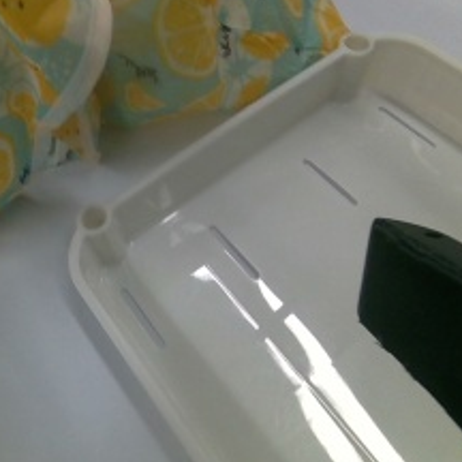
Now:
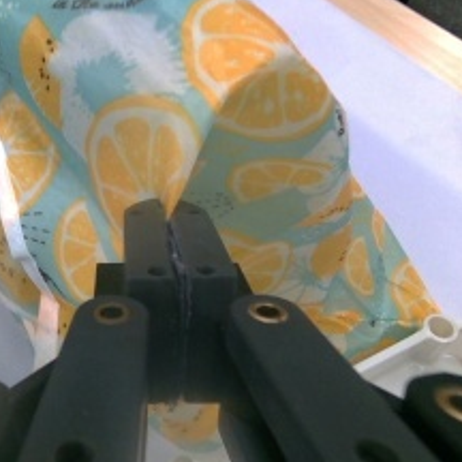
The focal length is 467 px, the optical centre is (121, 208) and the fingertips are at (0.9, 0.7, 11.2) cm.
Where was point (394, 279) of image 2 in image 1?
[318, 4]
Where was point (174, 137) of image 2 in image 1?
out of view
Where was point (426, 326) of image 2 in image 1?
[342, 44]
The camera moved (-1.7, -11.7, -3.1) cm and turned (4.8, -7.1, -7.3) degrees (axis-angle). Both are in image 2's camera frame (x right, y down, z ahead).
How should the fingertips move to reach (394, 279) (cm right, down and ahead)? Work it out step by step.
In image 1: (318, 4)
Lens distortion: small
Corrected for the turn = (318, 4) rotated by (-4.8, 7.1, 7.3) degrees = (406, 68)
Parallax in y = 68 - 279 = -211 px
Pixels from centre = 68 - 208 = -140 px
Depth = (focal length * move down - pixels from centre * move ahead) / parallax = (467 * (-11.7) - (-140) * (-3.1)) / (-211) = (-5463.9 - 434) / (-211) = -5897.9 / (-211) = 28.0 cm
Right of the camera ~ 16.6 cm
Down from the camera ~ 4.3 cm
From the fingertips = (right, down, depth) - fingertips = (16.6, 4.3, 28.0) - (0.9, 0.7, 11.2) = (15.7, 3.6, 16.8) cm
Between the fingers? no
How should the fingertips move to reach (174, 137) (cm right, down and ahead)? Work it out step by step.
In image 1: out of view, so can't triangulate
Depth ~ 11.5 cm
Right of the camera = (x - centre x) * depth / focal length = (174 - 121) * 11.5 / 467 = 1.3 cm
Down from the camera = (y - centre y) * depth / focal length = (137 - 208) * 11.5 / 467 = -1.7 cm
From the fingertips = (right, down, depth) - fingertips = (1.3, -1.7, 11.5) - (0.9, 0.7, 11.2) = (0.4, -2.4, 0.3) cm
Between the fingers? no
